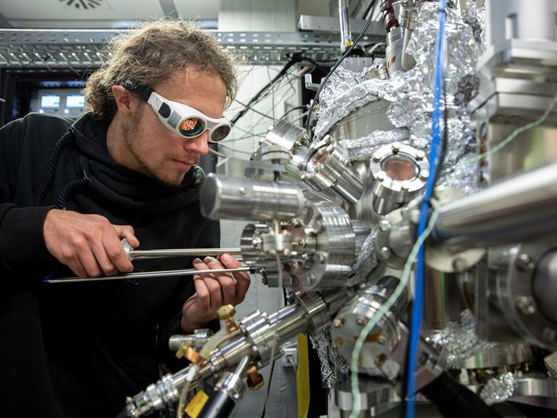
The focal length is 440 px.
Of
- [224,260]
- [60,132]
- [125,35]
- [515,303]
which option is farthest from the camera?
[125,35]

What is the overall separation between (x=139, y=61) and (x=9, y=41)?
4.15 ft

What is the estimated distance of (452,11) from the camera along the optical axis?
0.73m

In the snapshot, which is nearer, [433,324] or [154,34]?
[433,324]

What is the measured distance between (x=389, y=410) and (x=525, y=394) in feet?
0.61

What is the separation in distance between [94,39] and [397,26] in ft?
5.40

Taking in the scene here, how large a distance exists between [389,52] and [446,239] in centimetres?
54

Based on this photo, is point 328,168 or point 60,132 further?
point 60,132

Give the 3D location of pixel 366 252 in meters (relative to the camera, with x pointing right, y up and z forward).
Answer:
(0.12, -0.06, 0.61)

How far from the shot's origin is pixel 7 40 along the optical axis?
2064 mm

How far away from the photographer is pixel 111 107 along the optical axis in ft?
4.37

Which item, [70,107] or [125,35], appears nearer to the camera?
[125,35]

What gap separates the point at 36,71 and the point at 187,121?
2.27 metres

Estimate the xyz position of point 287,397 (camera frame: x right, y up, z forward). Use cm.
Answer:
(4, -79, 183)

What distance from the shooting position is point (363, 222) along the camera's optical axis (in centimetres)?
67

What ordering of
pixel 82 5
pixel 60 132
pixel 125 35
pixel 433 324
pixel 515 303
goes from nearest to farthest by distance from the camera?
1. pixel 515 303
2. pixel 433 324
3. pixel 60 132
4. pixel 125 35
5. pixel 82 5

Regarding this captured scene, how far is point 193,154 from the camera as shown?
1153 mm

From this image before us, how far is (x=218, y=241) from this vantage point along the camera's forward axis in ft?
4.68

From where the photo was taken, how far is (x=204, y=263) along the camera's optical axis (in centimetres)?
95

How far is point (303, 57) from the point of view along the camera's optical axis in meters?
2.15

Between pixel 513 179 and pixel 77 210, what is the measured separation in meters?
1.04

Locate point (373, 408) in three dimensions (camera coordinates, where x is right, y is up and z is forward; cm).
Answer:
(13, -28, 61)

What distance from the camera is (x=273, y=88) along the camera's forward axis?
94.4 inches
